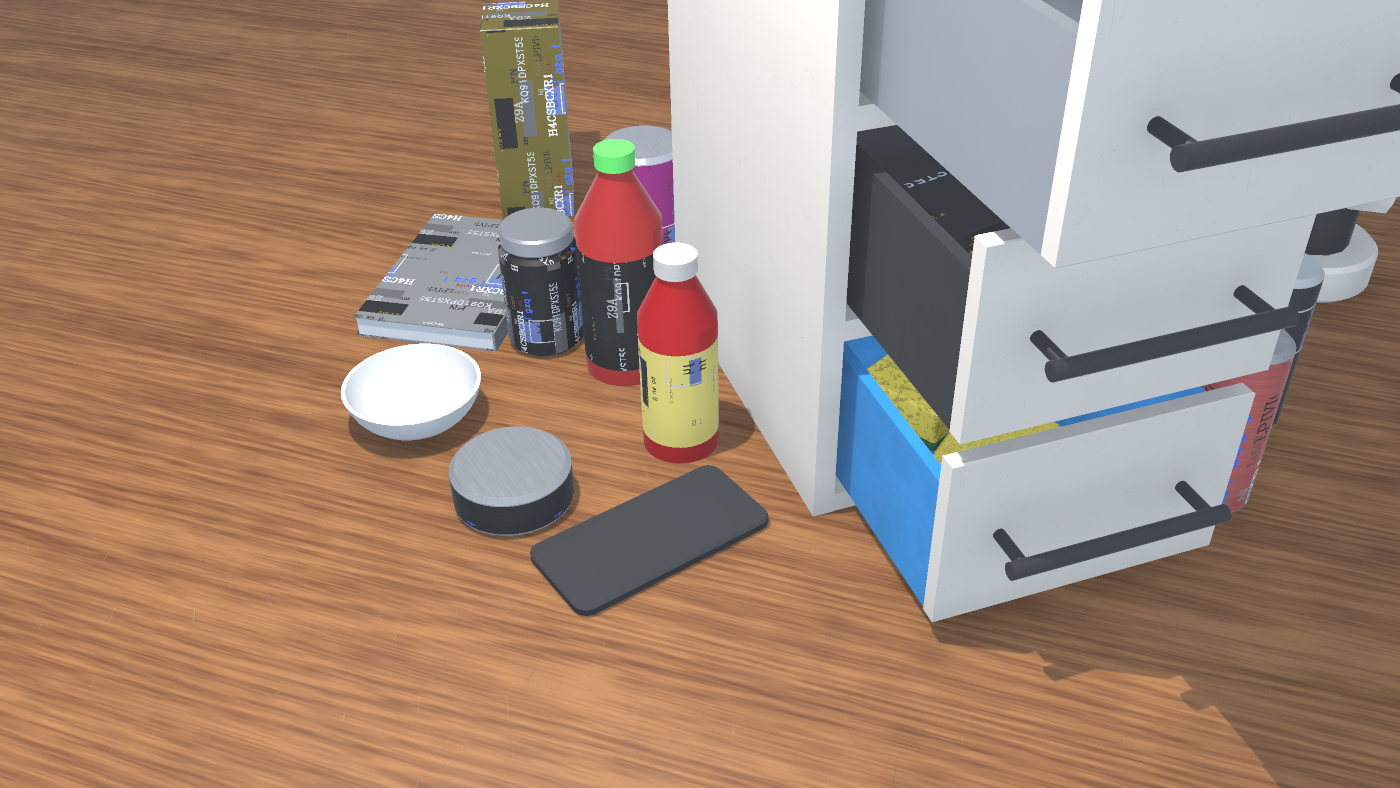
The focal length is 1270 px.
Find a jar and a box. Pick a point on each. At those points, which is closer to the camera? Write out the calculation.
Jar: pixel (540, 281), depth ≈ 99.5 cm
Box: pixel (528, 105), depth ≈ 116.0 cm
Comparison: 99.5 < 116.0
Answer: jar
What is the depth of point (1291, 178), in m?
0.580
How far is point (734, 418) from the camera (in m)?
0.974
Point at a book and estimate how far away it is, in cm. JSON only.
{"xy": [442, 288], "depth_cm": 109.5}
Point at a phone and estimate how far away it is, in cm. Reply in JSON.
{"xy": [647, 539], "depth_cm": 85.6}
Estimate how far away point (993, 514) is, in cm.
74.1
